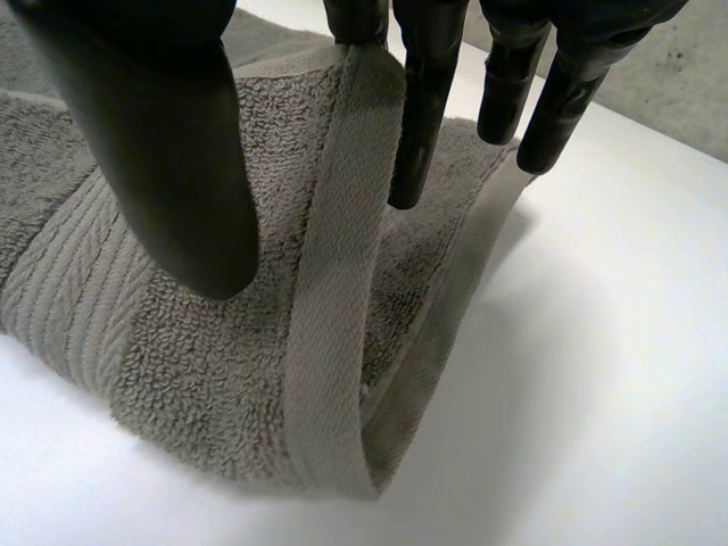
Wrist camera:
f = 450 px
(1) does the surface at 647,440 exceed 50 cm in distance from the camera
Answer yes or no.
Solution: no
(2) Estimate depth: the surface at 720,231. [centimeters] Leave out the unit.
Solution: 37.4
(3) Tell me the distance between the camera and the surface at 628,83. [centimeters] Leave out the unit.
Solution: 53.9
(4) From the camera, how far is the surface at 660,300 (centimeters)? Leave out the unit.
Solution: 29.7
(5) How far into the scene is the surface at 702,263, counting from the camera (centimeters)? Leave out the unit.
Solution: 33.6
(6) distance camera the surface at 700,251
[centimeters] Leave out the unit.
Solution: 34.7
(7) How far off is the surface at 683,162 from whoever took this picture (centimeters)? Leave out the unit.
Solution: 46.7
